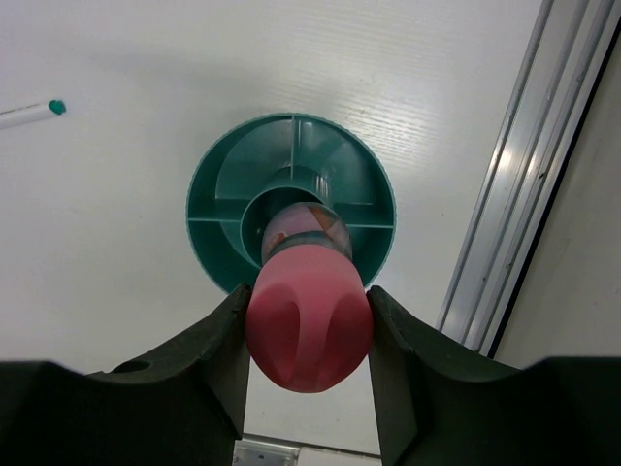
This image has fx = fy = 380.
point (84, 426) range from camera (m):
0.042
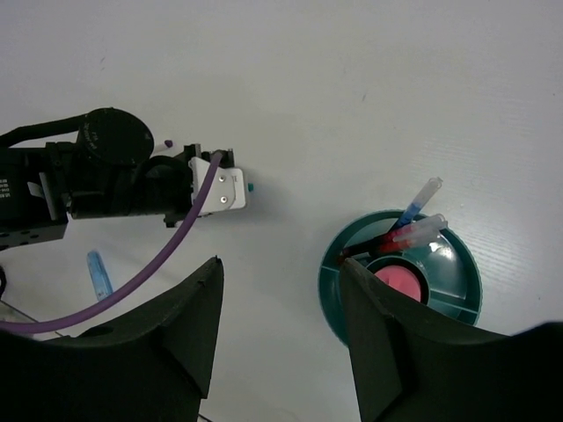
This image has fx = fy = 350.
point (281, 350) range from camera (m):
0.454
